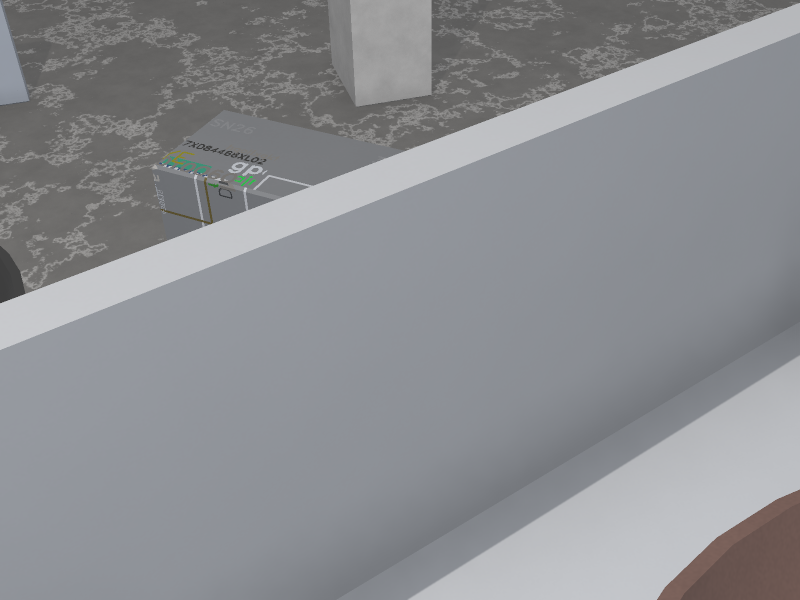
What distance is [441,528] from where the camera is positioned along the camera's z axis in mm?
262

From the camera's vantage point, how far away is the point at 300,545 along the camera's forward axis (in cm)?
22.8

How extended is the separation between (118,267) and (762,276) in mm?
206

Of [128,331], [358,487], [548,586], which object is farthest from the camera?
[548,586]

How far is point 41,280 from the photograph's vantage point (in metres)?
1.60

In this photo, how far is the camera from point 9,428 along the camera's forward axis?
162 mm

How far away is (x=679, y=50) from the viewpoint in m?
0.23

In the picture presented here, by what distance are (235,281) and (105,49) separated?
2.30 m

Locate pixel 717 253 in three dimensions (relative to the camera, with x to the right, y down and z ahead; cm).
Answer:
(9.0, -1.3, 27.2)

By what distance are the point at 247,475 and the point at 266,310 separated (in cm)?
4.2

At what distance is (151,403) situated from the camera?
0.18 meters

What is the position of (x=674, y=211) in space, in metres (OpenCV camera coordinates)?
(0.071, -0.023, 0.247)

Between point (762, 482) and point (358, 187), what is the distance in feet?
0.53

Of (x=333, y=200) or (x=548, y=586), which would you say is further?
(x=548, y=586)

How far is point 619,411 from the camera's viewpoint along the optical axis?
0.29m

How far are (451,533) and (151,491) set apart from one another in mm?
103

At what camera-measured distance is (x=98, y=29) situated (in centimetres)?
238.5

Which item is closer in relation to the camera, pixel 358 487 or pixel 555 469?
pixel 358 487

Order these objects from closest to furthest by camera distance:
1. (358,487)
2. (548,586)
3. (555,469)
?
1. (358,487)
2. (548,586)
3. (555,469)

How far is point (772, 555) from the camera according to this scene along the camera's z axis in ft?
0.50

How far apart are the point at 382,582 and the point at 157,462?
0.09 m

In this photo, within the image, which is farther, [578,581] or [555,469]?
[555,469]

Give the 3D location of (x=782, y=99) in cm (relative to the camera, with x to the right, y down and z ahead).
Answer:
(10.0, -5.2, 25.0)
